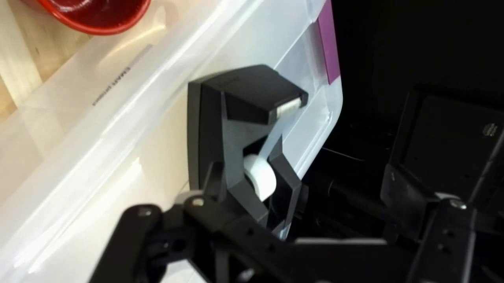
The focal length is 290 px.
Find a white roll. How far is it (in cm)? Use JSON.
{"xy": [260, 173], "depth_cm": 20.8}
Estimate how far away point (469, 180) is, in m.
0.58
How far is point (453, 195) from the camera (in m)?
0.61
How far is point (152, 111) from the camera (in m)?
0.18
